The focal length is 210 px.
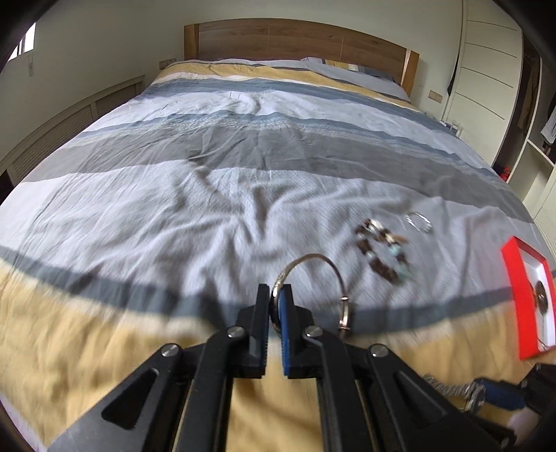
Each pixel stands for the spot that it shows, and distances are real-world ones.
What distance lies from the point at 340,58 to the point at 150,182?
1.662 meters

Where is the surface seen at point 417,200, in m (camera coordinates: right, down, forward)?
(0.211, -0.051, 0.264)

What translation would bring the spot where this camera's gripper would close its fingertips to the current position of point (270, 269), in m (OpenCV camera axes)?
(-0.004, -0.006, 0.038)

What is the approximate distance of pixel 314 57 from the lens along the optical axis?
1148mm

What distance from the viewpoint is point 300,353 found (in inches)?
2.80

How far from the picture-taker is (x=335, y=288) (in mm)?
161

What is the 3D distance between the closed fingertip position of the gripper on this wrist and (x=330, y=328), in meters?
0.053

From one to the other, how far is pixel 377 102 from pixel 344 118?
0.555 meters

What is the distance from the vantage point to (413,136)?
48.2cm

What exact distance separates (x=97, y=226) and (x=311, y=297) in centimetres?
23.2

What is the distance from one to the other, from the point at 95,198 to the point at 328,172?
1.053 feet

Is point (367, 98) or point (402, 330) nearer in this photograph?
point (402, 330)

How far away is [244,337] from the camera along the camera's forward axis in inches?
3.04

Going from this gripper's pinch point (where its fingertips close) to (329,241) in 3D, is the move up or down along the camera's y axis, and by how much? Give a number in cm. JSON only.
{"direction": "up", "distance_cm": 2.8}

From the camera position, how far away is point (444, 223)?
0.238m

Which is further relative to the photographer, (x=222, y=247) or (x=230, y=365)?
(x=222, y=247)

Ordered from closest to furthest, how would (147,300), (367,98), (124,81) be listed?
(147,300) < (367,98) < (124,81)

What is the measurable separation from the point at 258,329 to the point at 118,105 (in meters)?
1.907

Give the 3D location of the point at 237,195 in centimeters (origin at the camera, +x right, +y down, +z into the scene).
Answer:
(-4.1, -4.1, 22.5)

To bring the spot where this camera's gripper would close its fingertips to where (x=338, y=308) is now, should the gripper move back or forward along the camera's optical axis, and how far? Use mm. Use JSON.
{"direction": "forward", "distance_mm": 20}

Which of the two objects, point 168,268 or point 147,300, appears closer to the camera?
point 147,300

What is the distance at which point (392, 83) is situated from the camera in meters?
1.066

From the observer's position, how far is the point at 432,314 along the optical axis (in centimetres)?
14.7

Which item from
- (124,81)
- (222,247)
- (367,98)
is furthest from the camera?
(124,81)

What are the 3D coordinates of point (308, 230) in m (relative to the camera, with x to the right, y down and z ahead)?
(0.032, -0.004, 0.202)

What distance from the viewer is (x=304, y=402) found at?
0.342 ft

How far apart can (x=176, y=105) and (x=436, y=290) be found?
2.431 ft
